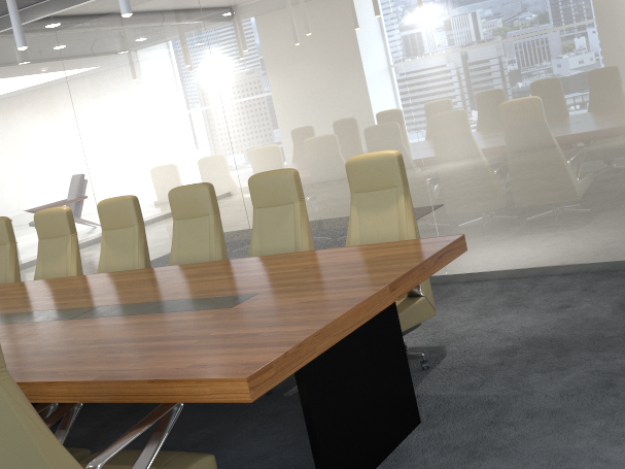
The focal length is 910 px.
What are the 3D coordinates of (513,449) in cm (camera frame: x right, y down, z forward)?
(98, 104, 455)

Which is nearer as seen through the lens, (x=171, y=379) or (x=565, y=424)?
(x=171, y=379)

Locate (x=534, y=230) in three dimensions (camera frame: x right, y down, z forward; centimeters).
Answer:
(185, -4, 765)

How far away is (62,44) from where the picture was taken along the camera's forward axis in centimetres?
982

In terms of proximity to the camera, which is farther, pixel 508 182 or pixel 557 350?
pixel 508 182

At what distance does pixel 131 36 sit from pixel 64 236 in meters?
2.49

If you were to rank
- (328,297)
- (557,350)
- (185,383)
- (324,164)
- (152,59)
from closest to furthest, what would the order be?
(185,383)
(328,297)
(557,350)
(324,164)
(152,59)

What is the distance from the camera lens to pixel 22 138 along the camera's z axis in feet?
34.4

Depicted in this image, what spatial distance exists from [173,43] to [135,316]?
182 inches

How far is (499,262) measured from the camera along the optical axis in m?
7.87

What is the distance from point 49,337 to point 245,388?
193 centimetres

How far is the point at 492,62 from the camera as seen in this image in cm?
747

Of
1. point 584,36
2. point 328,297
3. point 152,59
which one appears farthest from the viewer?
point 152,59

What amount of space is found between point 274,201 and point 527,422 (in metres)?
2.65

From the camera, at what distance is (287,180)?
663cm

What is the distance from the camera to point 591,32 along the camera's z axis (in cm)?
702

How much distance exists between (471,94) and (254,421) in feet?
11.3

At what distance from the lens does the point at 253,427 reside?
5631 mm

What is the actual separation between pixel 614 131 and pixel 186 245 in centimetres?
345

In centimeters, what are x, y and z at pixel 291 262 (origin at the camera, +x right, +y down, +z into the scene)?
(-13, 17, 574)

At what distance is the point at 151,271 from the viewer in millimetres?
6585

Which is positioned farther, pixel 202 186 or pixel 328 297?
pixel 202 186

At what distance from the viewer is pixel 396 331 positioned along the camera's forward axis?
197 inches
